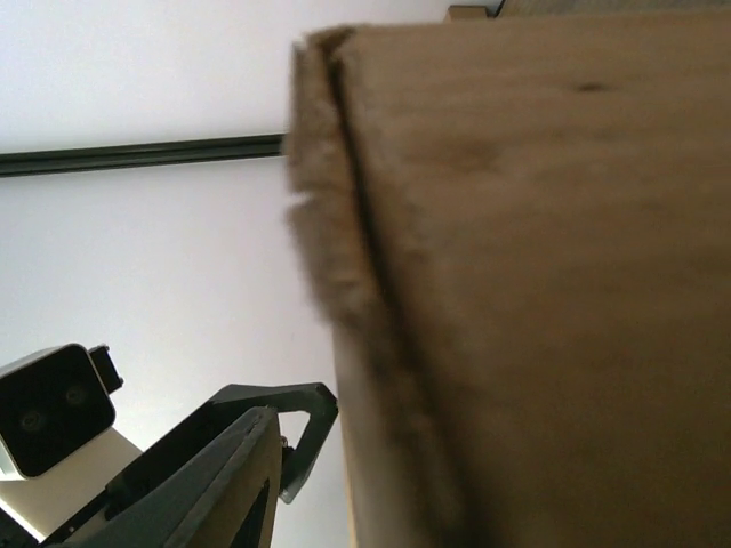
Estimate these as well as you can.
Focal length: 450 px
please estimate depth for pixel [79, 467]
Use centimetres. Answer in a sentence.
The camera sees pixel [79, 467] at a depth of 19.0 centimetres.
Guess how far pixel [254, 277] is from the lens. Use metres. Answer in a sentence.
From where the picture was taken, pixel [254, 277] is about 0.756 metres away.
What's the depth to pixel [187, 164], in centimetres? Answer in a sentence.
Pixel [187, 164] appears at a camera distance of 78.4 centimetres.
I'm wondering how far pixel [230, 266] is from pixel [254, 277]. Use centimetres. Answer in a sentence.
In the real scene, pixel [254, 277] and pixel [230, 266] are separated by 4.5 centimetres, point to point.
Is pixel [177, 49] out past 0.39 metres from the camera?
Yes
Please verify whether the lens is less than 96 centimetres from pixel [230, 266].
Yes
